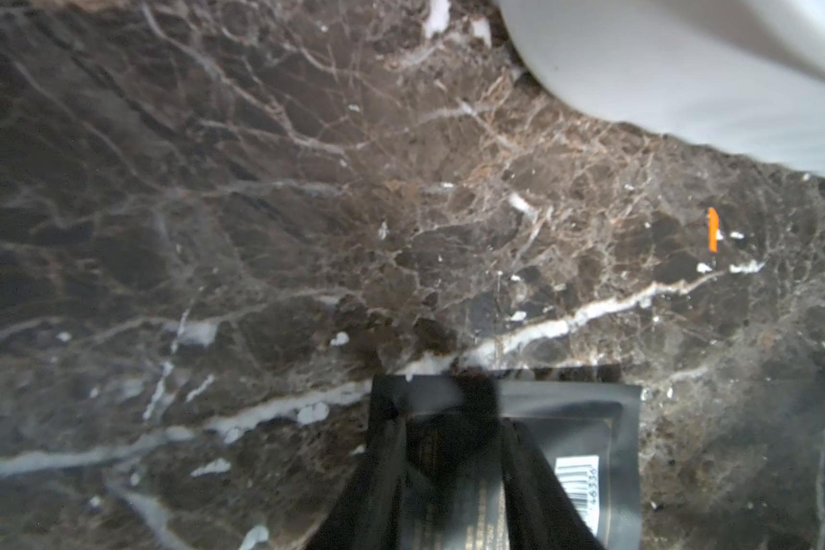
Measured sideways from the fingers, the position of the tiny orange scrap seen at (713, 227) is 10 cm right.
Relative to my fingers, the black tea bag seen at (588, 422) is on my right.
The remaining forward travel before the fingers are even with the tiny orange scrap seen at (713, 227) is 5 cm.
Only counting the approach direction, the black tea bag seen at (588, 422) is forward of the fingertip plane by 1 cm.
